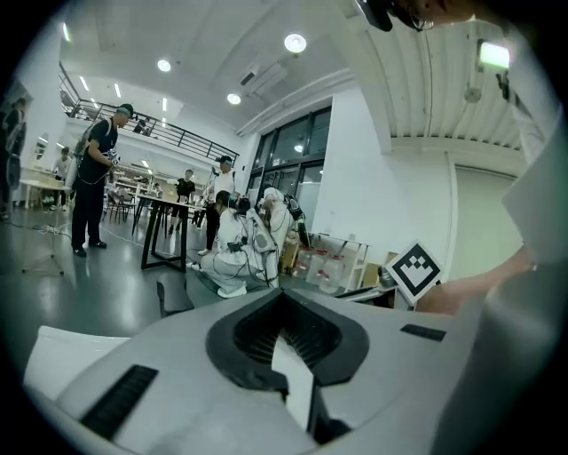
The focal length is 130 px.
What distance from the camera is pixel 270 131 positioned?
195.77 inches

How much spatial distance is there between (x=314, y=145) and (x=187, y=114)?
5.533 metres

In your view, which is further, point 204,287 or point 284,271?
point 284,271

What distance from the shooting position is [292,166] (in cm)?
375.3

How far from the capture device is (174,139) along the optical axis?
158.13 inches

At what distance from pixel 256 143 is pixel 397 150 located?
5.198m

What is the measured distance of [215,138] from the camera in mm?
5072

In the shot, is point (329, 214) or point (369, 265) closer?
point (369, 265)

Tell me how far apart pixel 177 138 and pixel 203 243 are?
488.8 cm

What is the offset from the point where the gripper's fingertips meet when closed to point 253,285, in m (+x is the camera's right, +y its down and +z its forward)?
(-0.332, 0.694, 1.369)

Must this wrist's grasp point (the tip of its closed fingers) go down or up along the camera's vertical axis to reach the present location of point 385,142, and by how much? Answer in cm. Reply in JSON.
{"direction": "up", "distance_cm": 133.6}

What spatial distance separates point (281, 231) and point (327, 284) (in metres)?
0.960

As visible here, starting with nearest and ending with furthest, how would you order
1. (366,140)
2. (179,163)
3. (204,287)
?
(204,287)
(366,140)
(179,163)

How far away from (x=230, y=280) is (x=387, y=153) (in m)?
2.992

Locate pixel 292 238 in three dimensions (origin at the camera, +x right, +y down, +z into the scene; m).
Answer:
(0.212, 0.286, 2.388)

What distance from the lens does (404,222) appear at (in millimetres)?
1581

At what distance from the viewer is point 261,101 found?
4.116m

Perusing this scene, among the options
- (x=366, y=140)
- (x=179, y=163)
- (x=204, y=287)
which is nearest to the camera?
(x=204, y=287)

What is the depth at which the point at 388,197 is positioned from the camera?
5.850 ft

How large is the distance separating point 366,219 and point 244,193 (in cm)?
456.1

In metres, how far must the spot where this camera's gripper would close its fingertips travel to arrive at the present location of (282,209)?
1.678

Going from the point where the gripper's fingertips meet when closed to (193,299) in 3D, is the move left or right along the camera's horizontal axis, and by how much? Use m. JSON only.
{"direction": "left", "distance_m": 0.738}

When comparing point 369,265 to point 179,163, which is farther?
point 179,163

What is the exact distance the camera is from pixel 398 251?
5.198ft

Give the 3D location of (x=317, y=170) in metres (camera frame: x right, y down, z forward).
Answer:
(0.950, -1.366, 3.262)

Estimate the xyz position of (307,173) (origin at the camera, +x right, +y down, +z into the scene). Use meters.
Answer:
(0.729, -1.334, 3.461)

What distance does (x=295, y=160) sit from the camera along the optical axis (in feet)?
11.918
